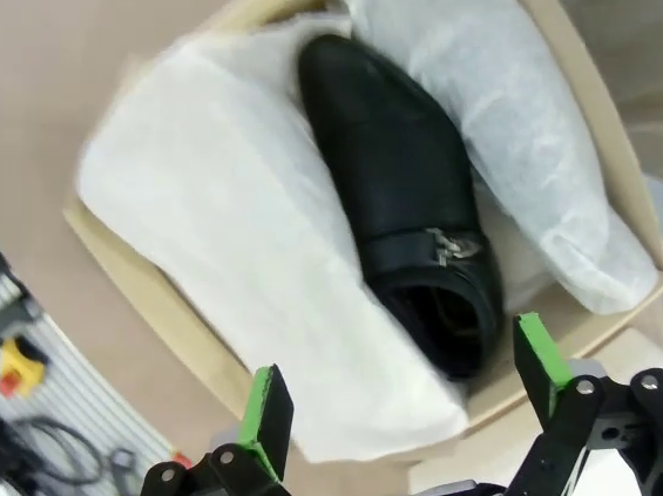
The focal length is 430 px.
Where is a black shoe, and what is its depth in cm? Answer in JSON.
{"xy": [391, 148], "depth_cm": 27.2}
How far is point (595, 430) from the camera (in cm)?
7.9
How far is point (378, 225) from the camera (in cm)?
28.0
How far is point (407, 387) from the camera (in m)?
0.298
